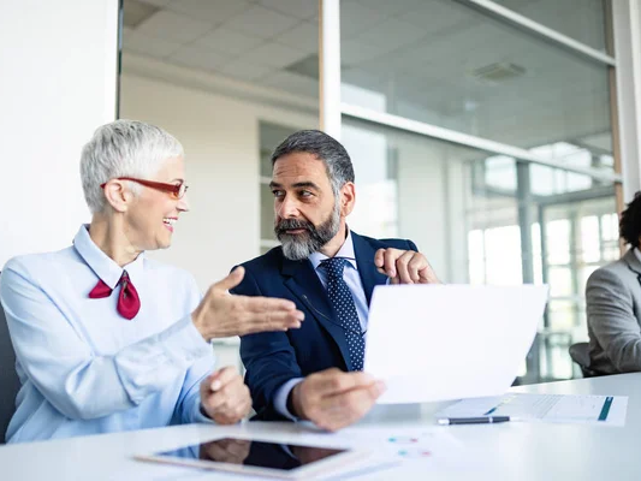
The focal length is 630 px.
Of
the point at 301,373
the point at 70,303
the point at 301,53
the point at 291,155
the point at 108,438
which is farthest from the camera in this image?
the point at 301,53

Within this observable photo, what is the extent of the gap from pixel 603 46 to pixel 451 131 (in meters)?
2.16

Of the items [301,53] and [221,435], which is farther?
[301,53]

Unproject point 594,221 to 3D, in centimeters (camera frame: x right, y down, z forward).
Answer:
(196, -13, 455)

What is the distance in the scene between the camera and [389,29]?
11.2 ft

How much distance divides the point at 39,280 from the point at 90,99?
4.02 feet

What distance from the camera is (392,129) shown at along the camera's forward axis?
3355mm

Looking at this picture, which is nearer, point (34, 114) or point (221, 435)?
point (221, 435)

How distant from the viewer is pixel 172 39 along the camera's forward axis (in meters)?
5.85

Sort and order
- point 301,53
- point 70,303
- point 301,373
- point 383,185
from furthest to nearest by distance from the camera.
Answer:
point 301,53
point 383,185
point 301,373
point 70,303

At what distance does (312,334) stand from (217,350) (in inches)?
197

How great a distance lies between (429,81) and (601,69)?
80.7 inches

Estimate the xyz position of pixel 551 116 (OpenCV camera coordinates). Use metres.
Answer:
(1.59, -0.86, 4.39)

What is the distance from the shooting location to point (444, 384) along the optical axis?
3.92 feet

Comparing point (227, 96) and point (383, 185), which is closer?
point (383, 185)

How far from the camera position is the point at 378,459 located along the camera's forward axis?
2.96ft

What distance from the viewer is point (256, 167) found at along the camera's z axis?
24.0ft

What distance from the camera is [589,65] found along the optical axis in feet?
15.9

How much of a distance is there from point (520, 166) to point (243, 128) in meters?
3.94

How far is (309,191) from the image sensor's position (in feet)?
6.55

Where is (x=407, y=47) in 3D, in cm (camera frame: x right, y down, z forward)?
(48, -107, 351)

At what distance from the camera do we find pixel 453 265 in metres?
3.48

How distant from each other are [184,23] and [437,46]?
2.70 metres
